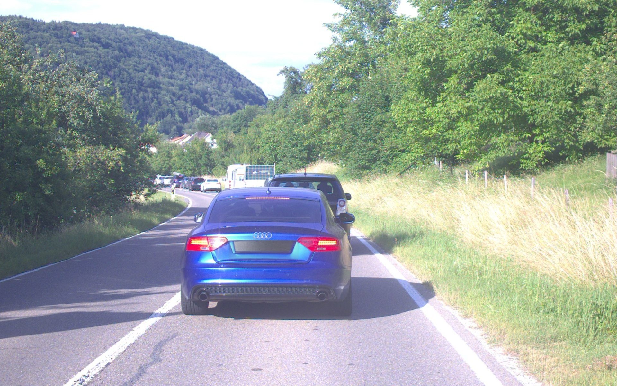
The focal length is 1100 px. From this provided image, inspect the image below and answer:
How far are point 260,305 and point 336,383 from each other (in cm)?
315

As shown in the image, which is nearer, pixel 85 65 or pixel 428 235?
pixel 428 235

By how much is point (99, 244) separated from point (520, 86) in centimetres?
1978

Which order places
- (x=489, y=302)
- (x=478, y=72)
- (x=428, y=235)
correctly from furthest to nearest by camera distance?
(x=478, y=72)
(x=428, y=235)
(x=489, y=302)

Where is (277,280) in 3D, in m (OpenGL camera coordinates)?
(-0.28, -0.88, -10.77)

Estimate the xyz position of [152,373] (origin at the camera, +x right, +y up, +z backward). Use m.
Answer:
(-1.18, -1.40, -8.41)

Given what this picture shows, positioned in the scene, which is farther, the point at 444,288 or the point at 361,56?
the point at 361,56

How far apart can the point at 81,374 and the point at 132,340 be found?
5.64 ft

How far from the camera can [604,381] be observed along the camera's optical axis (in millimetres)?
7875

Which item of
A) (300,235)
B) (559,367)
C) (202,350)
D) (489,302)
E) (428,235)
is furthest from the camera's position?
(428,235)

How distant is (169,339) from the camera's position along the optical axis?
10.4 metres

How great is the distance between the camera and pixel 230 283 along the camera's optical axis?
425 inches

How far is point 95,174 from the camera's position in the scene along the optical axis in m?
35.6

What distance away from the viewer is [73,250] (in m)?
21.3

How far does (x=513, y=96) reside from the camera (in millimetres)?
37497

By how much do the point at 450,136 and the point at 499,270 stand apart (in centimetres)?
3090

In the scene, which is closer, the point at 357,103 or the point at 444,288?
the point at 444,288

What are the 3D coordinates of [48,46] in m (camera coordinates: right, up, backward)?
(-9.34, 5.13, -39.87)

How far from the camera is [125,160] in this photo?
119ft

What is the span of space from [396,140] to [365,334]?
44.3 m

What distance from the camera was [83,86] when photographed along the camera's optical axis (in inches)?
1519

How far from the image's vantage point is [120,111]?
134 ft

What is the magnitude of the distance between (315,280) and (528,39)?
28.6 metres
